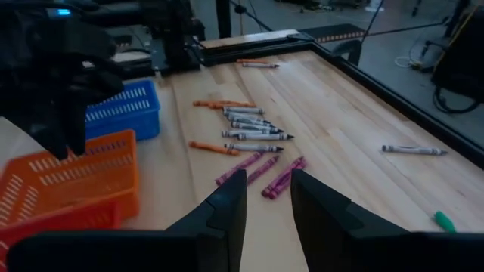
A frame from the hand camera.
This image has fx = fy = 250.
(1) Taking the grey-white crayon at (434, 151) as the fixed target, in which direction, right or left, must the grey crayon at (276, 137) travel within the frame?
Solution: Right
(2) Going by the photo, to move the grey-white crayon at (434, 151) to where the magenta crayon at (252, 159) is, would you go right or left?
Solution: Left
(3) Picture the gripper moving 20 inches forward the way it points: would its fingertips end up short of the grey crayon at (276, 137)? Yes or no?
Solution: No
